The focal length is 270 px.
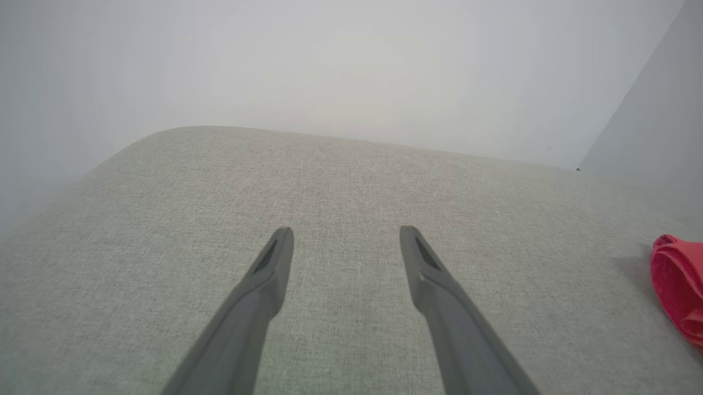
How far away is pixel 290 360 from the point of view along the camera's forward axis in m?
0.150

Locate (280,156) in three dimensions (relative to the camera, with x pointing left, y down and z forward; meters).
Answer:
(0.085, -0.040, 0.335)

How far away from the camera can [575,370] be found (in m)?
0.154

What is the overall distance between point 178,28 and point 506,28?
2.079ft

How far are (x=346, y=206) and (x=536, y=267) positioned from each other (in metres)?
0.165

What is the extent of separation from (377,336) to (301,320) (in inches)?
1.89

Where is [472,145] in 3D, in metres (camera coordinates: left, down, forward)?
(-0.292, -0.103, 0.643)

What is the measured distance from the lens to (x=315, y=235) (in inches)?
8.76

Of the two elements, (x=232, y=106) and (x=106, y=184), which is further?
(x=232, y=106)

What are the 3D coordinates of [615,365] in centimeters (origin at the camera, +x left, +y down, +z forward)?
(-16.7, 11.1, 15.7)

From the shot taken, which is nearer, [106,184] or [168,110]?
[106,184]

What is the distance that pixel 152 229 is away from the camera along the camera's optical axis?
0.723 ft

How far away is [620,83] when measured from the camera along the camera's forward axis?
0.546m

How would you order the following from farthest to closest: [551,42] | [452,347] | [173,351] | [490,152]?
[490,152] → [551,42] → [173,351] → [452,347]

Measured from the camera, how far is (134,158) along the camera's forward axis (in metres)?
0.325

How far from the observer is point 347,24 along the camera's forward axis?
51.0 centimetres

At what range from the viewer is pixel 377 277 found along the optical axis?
19.4 centimetres

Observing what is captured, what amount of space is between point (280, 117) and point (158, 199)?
40.6 centimetres

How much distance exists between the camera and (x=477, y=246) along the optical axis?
22.5 centimetres

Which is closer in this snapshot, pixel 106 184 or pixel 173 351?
pixel 173 351

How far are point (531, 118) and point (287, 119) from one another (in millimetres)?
553

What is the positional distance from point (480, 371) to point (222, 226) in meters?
0.217

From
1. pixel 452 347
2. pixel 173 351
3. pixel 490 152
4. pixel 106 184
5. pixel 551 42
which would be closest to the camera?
pixel 452 347
